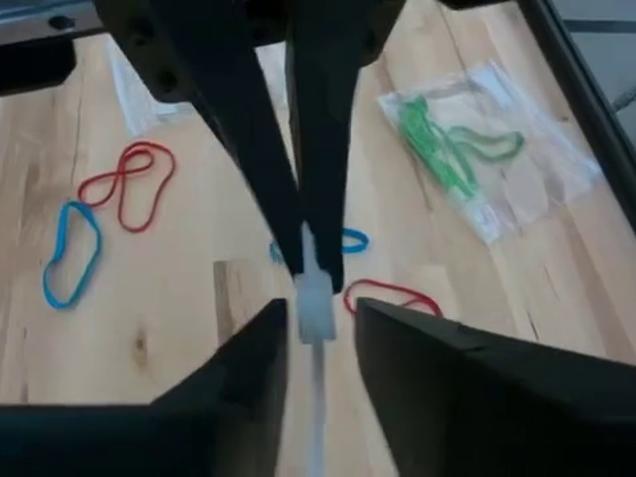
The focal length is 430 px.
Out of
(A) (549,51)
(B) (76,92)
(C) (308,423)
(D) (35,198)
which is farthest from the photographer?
(A) (549,51)

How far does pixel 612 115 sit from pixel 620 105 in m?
1.14

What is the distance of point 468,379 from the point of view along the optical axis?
2.53 inches

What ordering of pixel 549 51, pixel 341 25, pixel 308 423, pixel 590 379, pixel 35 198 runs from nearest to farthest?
1. pixel 590 379
2. pixel 341 25
3. pixel 308 423
4. pixel 35 198
5. pixel 549 51

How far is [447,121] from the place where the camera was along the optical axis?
40.4cm

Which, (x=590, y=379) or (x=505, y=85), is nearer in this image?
(x=590, y=379)

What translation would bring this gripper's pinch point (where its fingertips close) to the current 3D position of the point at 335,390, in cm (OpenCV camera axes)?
(1.1, 8.1, 17.4)

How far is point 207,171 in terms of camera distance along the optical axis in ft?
1.09

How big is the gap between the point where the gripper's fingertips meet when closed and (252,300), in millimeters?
195

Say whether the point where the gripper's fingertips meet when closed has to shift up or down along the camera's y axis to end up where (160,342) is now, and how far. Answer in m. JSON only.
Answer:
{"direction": "down", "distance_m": 0.049}

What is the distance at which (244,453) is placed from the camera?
4.4 cm

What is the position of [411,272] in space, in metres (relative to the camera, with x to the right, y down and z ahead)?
(0.070, 0.026, 0.332)

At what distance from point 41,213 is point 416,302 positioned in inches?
11.04

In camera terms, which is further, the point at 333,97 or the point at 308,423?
the point at 308,423

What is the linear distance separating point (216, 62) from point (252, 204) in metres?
0.24

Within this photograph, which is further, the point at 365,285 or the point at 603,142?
the point at 603,142

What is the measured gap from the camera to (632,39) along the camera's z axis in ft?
6.02

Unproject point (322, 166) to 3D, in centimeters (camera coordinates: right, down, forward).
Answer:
(0.1, -1.6, 9.8)

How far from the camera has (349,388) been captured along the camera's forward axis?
0.937 ft

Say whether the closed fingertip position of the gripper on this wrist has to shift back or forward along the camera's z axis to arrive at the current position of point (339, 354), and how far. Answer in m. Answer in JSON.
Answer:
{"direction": "forward", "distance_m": 0.185}

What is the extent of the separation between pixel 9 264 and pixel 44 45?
0.21m

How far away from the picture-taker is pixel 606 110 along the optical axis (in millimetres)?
427

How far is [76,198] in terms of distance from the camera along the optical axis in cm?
30.1

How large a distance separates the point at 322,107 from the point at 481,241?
0.29 metres

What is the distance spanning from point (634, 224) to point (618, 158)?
6.2 cm

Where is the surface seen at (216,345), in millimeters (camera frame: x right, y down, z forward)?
(-68, 71, 279)

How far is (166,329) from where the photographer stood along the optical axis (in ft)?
0.91
